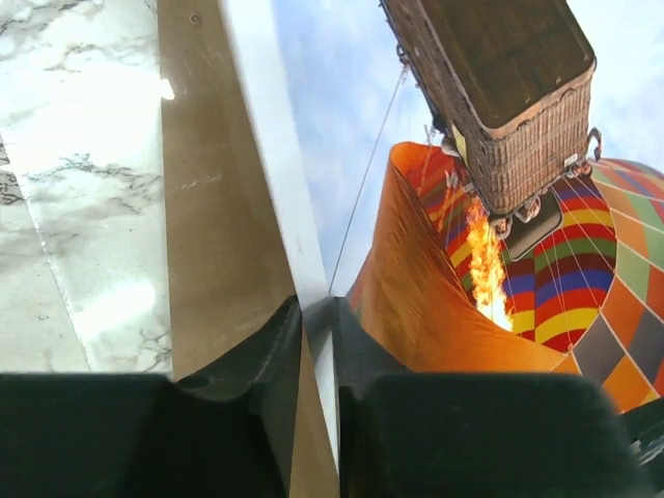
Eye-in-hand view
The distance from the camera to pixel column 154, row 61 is 0.155 metres.
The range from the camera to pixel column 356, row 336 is 0.102 metres.
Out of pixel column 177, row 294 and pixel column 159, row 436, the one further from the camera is pixel column 177, row 294.
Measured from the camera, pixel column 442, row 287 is 0.210 metres away.
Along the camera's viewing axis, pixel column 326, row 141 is 0.171 metres out.
